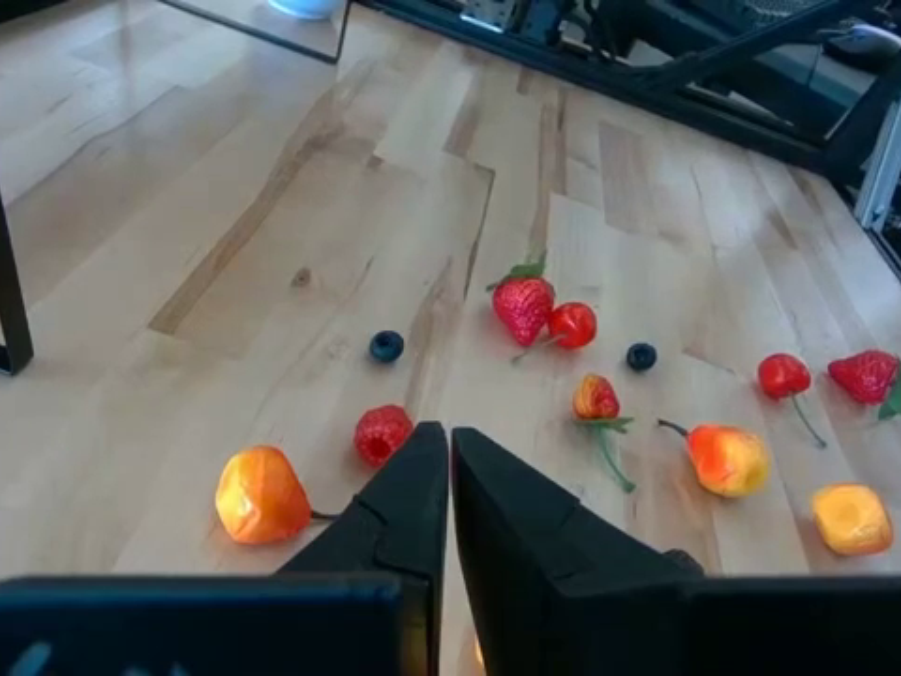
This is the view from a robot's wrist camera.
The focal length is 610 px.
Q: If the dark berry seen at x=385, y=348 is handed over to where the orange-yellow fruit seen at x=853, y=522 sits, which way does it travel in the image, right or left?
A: Right.
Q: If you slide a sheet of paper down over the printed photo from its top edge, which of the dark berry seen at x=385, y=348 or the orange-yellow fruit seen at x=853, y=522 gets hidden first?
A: The dark berry.
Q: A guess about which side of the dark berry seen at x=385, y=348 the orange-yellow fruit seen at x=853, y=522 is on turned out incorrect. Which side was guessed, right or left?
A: Left.
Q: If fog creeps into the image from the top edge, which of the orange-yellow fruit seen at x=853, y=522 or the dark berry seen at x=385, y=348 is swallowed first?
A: The dark berry.
